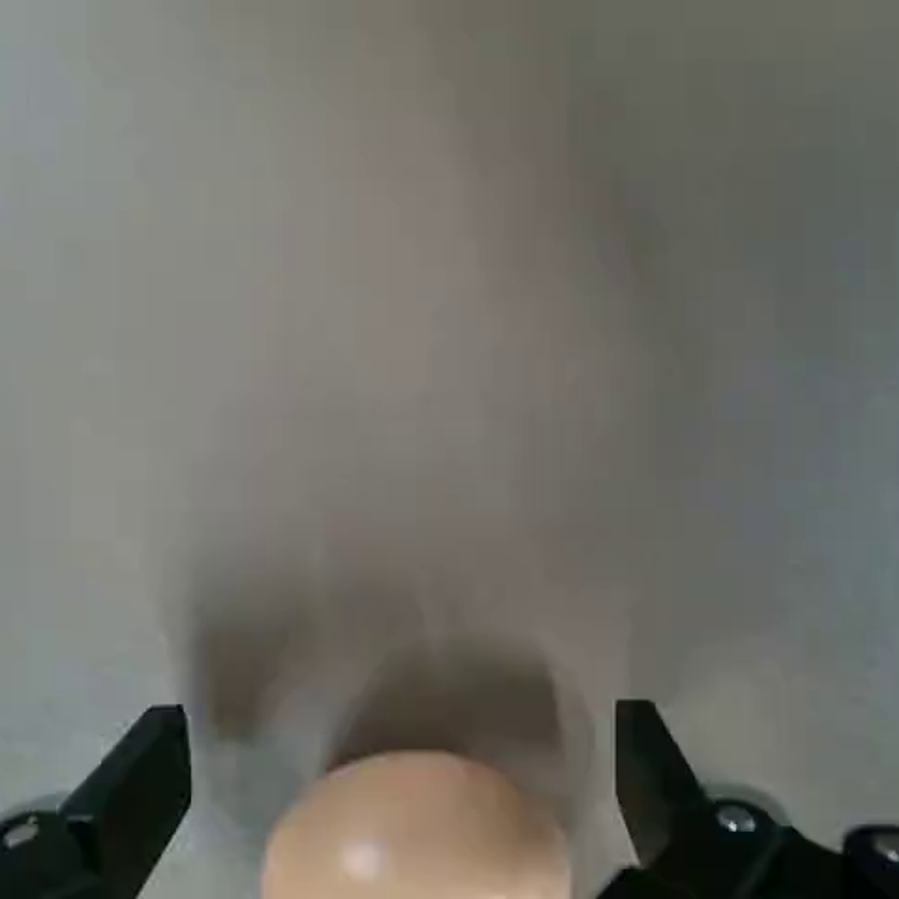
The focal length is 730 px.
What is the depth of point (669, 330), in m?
0.163
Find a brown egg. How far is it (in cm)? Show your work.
Pixel: (401, 825)
Edges: (280, 825), (557, 825)
Size in pixels = 557 - 280 = 277 px
True size ≈ 5.3 cm
Distance = focal length × true size / size in pixels = 730 × 5.3 / 277 = 14.0 cm
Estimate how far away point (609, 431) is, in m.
0.161
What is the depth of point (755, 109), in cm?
16.6
